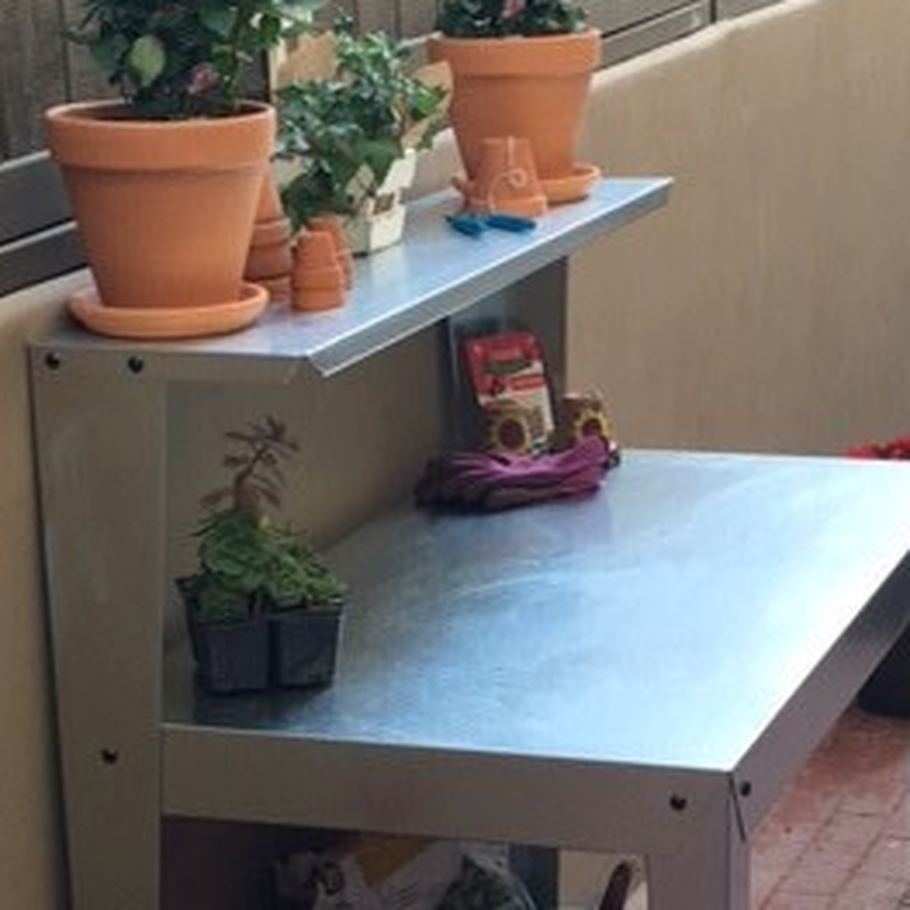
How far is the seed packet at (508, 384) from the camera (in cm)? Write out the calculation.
Opposite edges: (496, 330), (527, 453)
Real size: about 16.9 cm
Size in pixels = sqrt((527 - 496)^2 + (453 - 330)^2) = 127 px
Focal length: about 2720 px
Depth = focal length * real size / size in pixels = 2720 * 16.9 / 127 = 362.0 cm
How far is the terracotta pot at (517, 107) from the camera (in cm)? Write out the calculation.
Opposite edges: (549, 35), (550, 207)
Real size: about 21.3 cm
Size in pixels = sqrt((550 - 549)^2 + (207 - 35)^2) = 172 px
Depth = focal length * real size / size in pixels = 2720 * 21.3 / 172 = 336.8 cm
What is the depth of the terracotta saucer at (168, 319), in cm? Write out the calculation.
Opposite edges: (66, 312), (269, 305)
Real size: about 19.4 cm
Size in pixels = sqrt((269 - 66)^2 + (312 - 305)^2) = 203 px
Depth = focal length * real size / size in pixels = 2720 * 19.4 / 203 = 259.9 cm
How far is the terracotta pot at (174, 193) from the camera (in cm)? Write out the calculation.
Opposite edges: (46, 141), (275, 141)
Real size: about 21.6 cm
Size in pixels = 275 - 46 = 229 px
Depth = focal length * real size / size in pixels = 2720 * 21.6 / 229 = 256.6 cm
